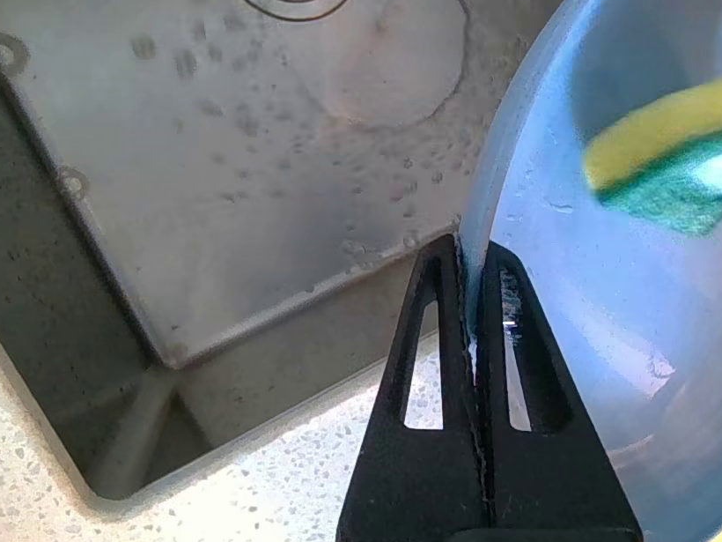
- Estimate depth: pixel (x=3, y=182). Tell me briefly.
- 14.1 inches.
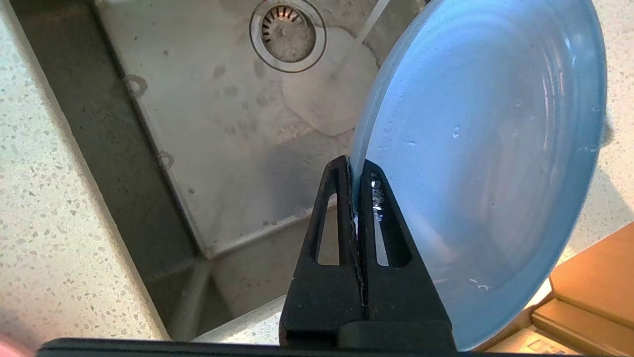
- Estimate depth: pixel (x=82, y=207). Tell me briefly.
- 9.6 inches.
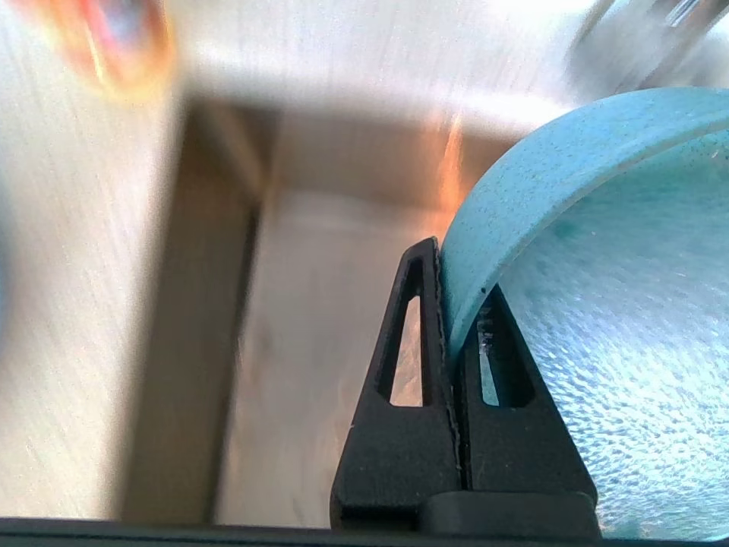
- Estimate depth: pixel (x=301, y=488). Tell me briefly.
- 17.9 inches.
